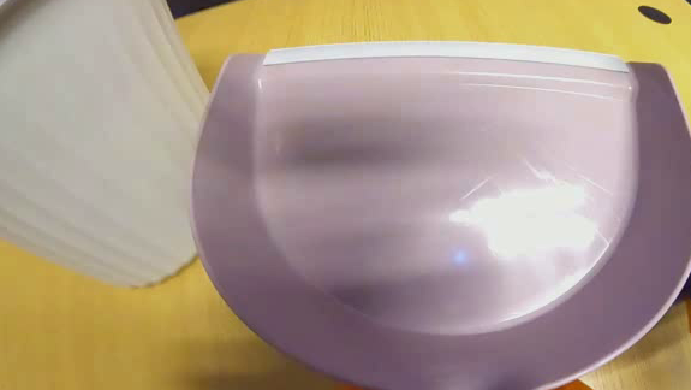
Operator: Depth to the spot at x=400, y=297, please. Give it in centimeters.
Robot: Estimated at 14.3 centimeters.
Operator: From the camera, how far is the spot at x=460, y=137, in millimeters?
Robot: Estimated at 150 millimeters.
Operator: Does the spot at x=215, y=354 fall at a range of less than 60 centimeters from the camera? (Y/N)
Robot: Y
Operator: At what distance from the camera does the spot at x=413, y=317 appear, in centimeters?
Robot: 14.0 centimeters or so.
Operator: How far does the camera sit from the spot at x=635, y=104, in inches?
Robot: It's 5.2 inches away.
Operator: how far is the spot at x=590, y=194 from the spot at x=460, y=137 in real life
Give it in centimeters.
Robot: About 6.2 centimeters, straight-line.
